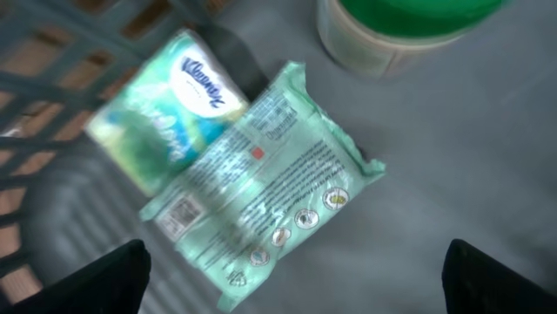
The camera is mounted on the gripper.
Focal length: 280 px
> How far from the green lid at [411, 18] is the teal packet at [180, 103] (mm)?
108 millimetres
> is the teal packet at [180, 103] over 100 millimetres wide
nope
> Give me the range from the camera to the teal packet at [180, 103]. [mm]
143 millimetres
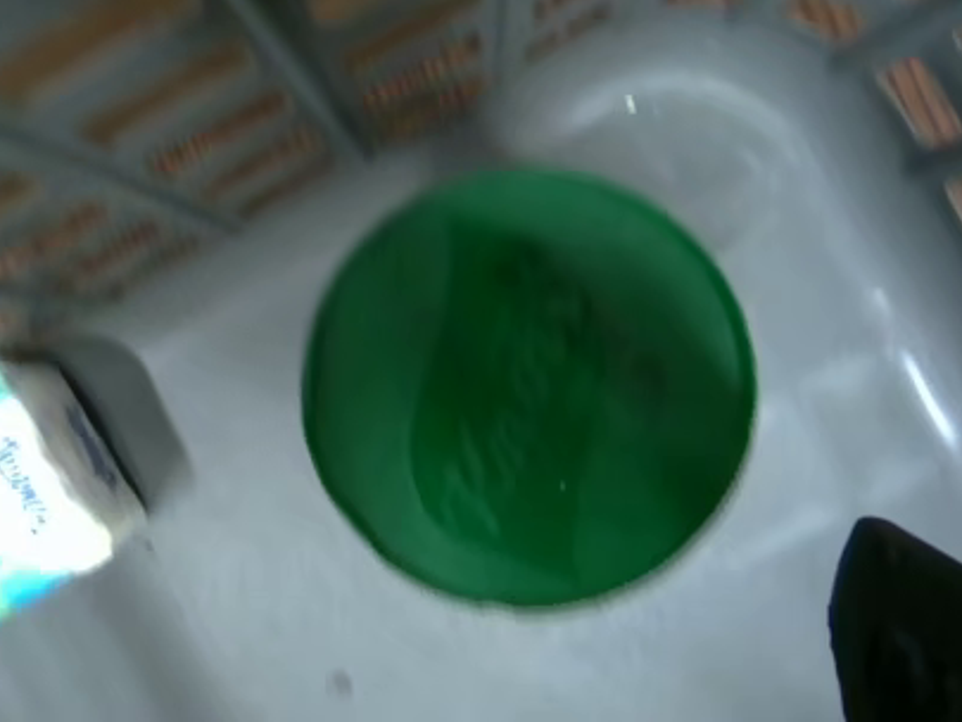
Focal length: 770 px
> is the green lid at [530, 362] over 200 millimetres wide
nope
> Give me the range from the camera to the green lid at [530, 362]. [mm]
114 millimetres
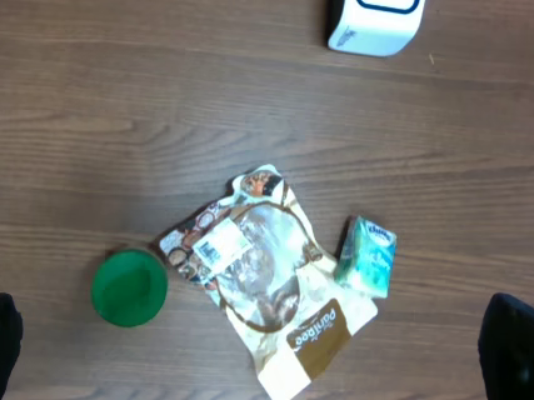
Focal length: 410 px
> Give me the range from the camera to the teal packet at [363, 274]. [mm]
423 millimetres
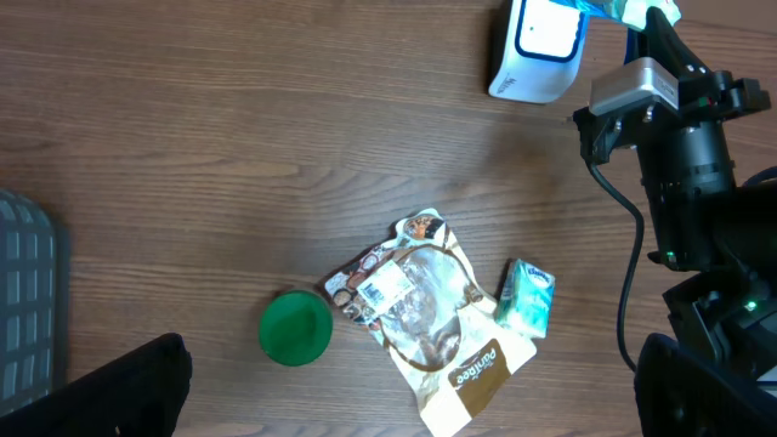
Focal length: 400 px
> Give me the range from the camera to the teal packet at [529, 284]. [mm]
435 millimetres
